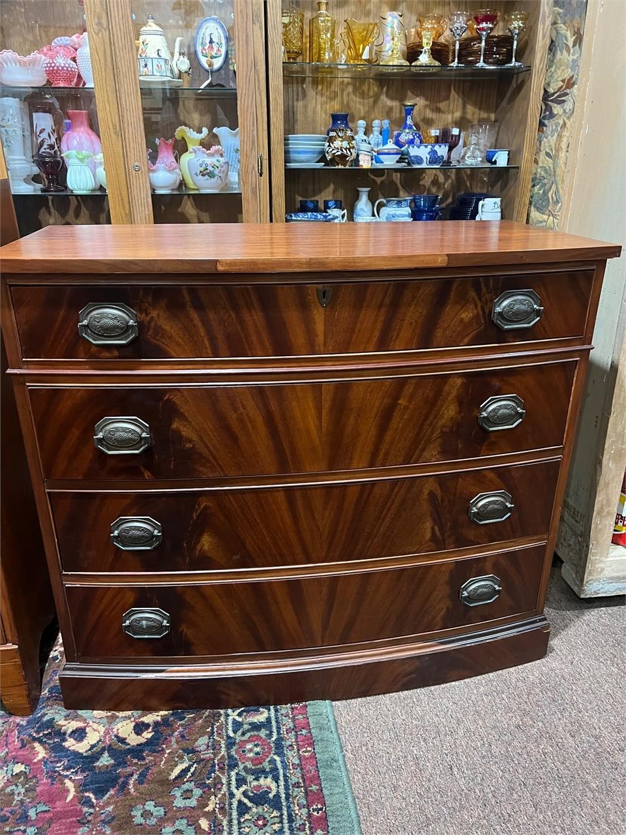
<question>Estimate how far from the lens the chest base molding is. Measure in cm. Round it.</question>
<answer>178 cm</answer>
<question>From this vantage point, how far off is the top drawer at pixel 295,316 in cm? Round it.</question>
<answer>155 cm</answer>
<question>How far from the stemmed wine glass at pixel 484,30 is the chest base molding at pixel 304,672 in cm? Round it.</question>
<answer>178 cm</answer>
<question>Tell me if the ceramic teapot is nearer to the camera than 340 cm. Reply YES or NO.</question>
<answer>YES</answer>
<question>In this picture, how far from the camera is the glass shelf at pixel 395,71 in cm? Round it.</question>
<answer>243 cm</answer>
<question>Does the camera see the stemmed wine glass at pixel 484,30 from a shorter distance than the wood trim strip at pixel 291,373? Reply YES or NO.</question>
<answer>NO</answer>
<question>What depth would a depth sensor at the camera report for the spot at 310,580 in cm? Round it.</question>
<answer>173 cm</answer>
